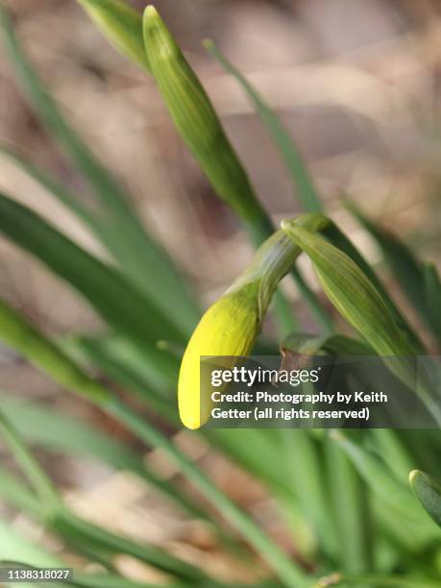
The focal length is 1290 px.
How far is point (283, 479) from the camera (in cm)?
45.2
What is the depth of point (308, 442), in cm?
39.0
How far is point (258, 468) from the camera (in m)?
0.452
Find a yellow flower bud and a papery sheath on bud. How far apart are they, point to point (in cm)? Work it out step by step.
Yellow flower bud: at (216, 341), depth ≈ 27.3 cm
Papery sheath on bud: at (198, 119), depth ≈ 30.4 cm
Difference across the image ≈ 5.2 cm
Depth difference = 30.4 − 27.3 = 3.1 cm
Straight-line distance = √(difference across the image² + depth difference²) = √(5.2² + 3.1²) = 6.1 cm
